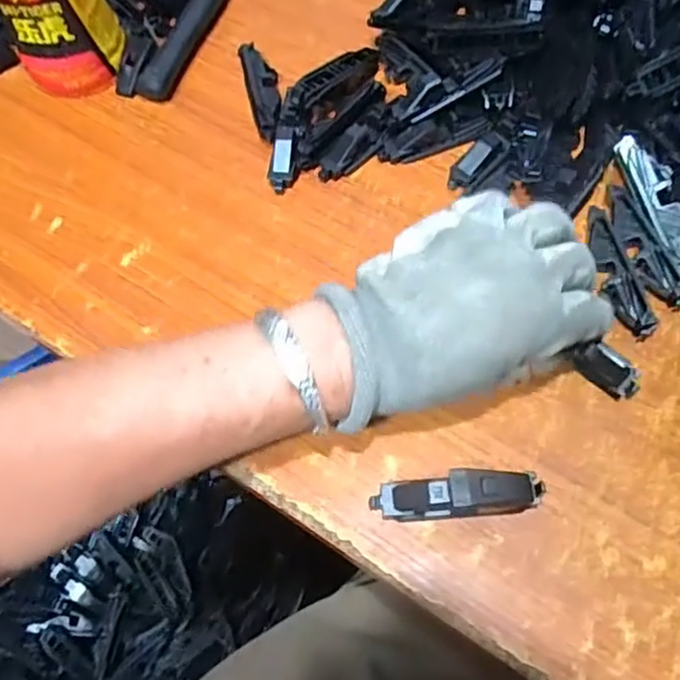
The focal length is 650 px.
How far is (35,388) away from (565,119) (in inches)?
12.69

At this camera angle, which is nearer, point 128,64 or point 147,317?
point 147,317

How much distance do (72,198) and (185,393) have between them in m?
0.217

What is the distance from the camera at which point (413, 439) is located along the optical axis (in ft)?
1.115

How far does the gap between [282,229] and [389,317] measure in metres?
0.138

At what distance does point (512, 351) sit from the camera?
0.282 meters

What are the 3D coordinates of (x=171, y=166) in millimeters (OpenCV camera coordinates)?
(-111, -114, 430)

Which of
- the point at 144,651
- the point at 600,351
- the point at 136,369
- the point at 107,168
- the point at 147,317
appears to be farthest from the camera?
the point at 144,651

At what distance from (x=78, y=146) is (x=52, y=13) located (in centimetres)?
8.0

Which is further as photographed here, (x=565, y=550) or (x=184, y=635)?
(x=184, y=635)

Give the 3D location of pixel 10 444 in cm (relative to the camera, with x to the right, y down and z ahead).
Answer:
(-12.4, 3.9, 24.9)

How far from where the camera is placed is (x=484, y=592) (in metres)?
0.305

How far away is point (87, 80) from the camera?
0.447 meters

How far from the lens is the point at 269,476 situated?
1.100 feet

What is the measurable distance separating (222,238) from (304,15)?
202 millimetres

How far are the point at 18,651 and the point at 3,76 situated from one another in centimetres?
55.0

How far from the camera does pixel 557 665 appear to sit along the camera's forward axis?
0.948 feet

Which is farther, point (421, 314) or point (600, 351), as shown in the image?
point (600, 351)

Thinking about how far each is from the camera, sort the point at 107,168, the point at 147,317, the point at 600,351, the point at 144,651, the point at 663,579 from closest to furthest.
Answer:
the point at 663,579, the point at 600,351, the point at 147,317, the point at 107,168, the point at 144,651

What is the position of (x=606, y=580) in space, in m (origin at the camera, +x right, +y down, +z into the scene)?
(0.125, 0.113, 0.304)

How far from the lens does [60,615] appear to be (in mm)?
679

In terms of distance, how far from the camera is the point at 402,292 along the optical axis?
0.294 metres

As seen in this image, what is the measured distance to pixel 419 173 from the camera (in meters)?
0.414
